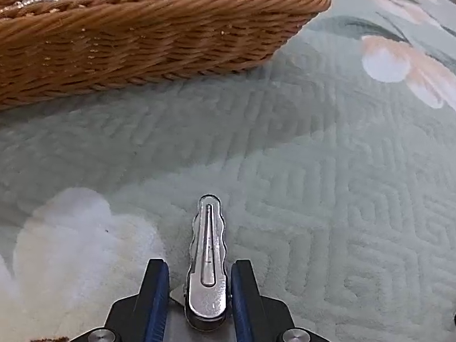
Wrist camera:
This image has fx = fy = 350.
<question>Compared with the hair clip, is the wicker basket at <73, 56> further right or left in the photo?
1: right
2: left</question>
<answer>2</answer>
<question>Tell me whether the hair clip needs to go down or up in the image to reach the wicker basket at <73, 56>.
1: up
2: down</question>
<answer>1</answer>
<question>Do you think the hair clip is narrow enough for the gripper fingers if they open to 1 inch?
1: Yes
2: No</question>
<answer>1</answer>
